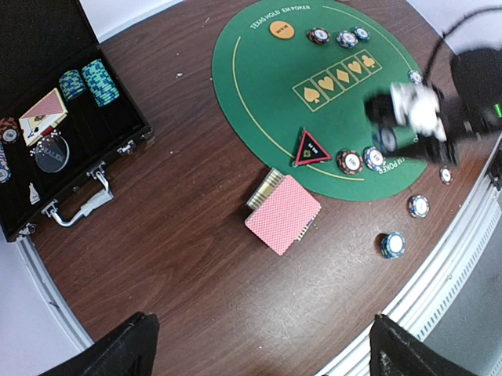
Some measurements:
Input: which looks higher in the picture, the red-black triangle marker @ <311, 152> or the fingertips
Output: the red-black triangle marker @ <311, 152>
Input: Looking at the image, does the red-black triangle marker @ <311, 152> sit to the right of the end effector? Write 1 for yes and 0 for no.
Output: 1
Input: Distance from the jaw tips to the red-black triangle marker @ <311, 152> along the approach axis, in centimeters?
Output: ~32.8 cm
